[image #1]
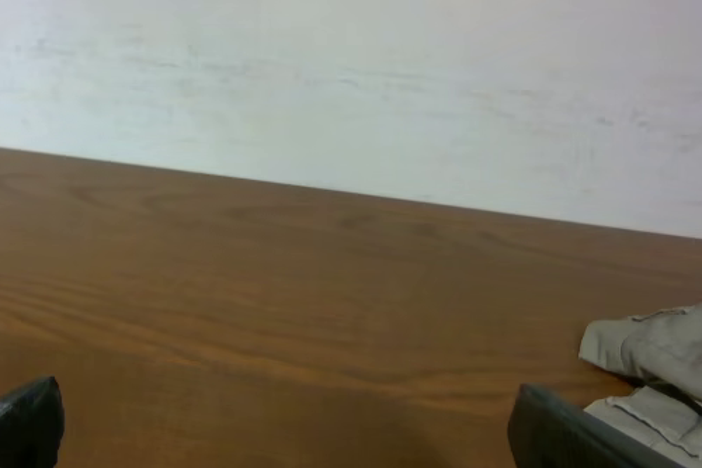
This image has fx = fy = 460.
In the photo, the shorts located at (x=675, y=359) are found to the right of the gripper.
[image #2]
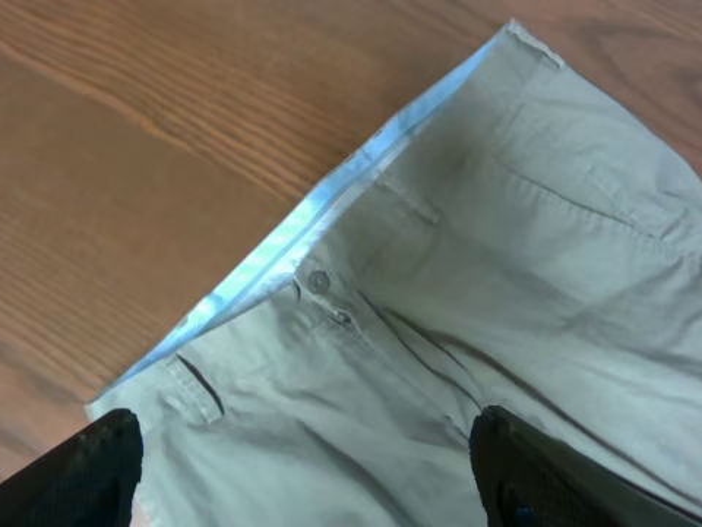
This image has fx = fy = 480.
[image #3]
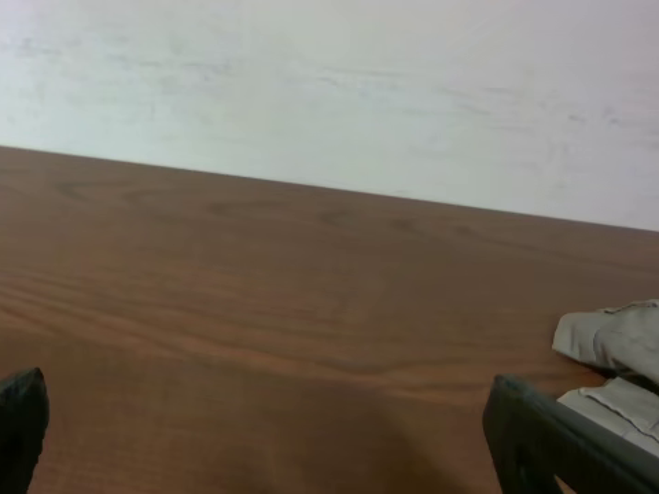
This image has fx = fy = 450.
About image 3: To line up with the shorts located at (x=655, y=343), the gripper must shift right.
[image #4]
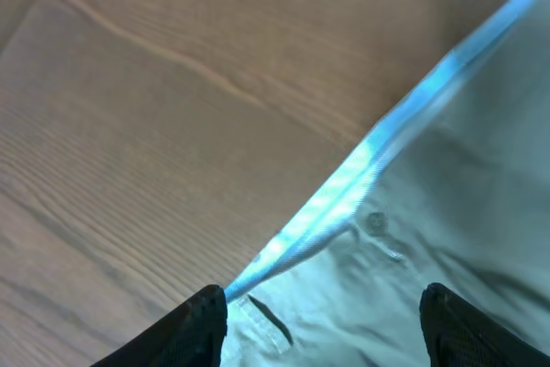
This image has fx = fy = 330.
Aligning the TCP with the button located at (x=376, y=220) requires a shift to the right.
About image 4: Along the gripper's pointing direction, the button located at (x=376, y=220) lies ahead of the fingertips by 15.1 centimeters.
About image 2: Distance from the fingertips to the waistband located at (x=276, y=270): 24.9 centimeters.
